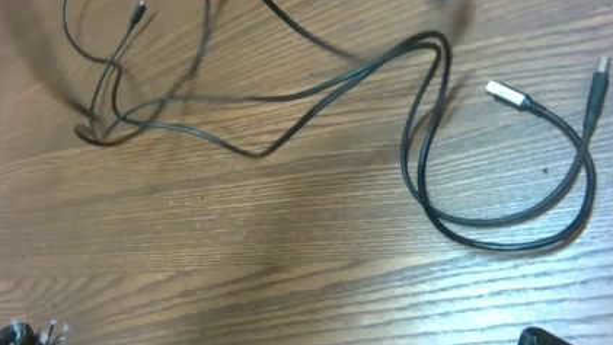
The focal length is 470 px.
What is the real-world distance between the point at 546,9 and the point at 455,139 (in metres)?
0.117

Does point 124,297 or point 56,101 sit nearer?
point 124,297

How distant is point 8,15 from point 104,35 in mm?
295

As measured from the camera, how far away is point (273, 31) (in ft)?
1.566

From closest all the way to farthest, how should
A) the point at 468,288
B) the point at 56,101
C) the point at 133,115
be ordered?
the point at 468,288 < the point at 133,115 < the point at 56,101

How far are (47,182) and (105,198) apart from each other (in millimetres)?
120

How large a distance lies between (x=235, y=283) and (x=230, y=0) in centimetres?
30.9

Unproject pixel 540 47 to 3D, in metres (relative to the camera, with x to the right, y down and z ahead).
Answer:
(0.170, -0.091, 0.351)

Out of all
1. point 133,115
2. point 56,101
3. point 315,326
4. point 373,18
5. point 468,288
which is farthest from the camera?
point 56,101

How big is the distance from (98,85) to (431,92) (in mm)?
425

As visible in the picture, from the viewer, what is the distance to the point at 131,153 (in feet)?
1.716

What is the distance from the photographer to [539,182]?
0.324m

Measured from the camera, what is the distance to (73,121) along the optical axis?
59.2cm

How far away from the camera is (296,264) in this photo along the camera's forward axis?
0.389 metres

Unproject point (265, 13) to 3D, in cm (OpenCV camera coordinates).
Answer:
(-4.3, -16.4, 48.9)

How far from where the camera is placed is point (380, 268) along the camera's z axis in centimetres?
35.6

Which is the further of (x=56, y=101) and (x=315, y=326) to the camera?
(x=56, y=101)

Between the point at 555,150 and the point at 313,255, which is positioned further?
the point at 313,255

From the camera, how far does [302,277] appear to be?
1.257 feet

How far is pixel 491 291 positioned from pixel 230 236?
222 millimetres

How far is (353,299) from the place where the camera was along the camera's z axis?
359 millimetres

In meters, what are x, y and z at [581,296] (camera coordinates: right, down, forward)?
(0.168, 0.076, 0.294)

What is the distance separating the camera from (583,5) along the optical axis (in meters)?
0.346
